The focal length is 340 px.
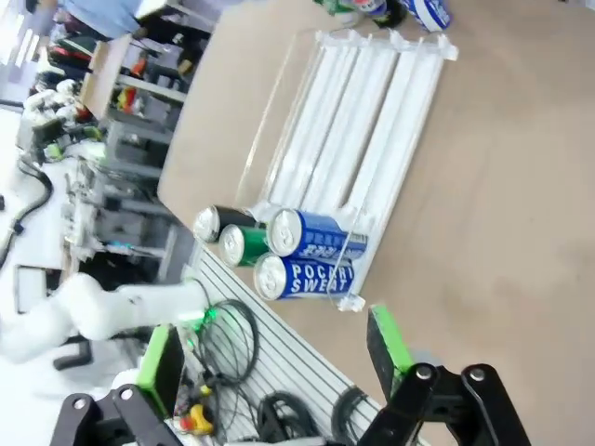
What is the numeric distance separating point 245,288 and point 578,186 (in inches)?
29.23

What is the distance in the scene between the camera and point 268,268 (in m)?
0.377

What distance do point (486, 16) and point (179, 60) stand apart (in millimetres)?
1984

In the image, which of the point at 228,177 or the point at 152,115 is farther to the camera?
the point at 152,115

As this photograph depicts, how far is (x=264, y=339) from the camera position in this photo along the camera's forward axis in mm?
789

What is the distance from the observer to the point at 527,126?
31.6cm

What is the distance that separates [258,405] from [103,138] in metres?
2.286

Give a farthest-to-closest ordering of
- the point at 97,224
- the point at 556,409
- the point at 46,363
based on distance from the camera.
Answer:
the point at 97,224, the point at 46,363, the point at 556,409

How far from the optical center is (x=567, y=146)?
0.925ft

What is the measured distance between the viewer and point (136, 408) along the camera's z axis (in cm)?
8.2

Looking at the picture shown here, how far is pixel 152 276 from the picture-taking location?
298.2cm

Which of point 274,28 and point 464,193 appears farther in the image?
point 274,28

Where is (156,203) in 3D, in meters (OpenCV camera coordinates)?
(-1.226, -0.238, 2.750)

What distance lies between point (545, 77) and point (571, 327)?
28.9 cm

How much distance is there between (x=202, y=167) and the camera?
0.776 m

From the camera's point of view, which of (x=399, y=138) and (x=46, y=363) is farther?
(x=46, y=363)

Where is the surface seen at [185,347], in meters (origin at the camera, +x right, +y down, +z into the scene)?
(-0.325, 0.336, 0.898)

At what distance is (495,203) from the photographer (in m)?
0.340

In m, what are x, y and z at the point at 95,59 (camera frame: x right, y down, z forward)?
(-1.704, -1.442, 2.212)

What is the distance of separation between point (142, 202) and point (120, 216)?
0.734 m

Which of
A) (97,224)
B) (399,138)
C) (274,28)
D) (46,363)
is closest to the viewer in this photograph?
(399,138)

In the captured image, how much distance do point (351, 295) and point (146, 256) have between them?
296.5cm

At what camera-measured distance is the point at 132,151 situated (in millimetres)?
2616
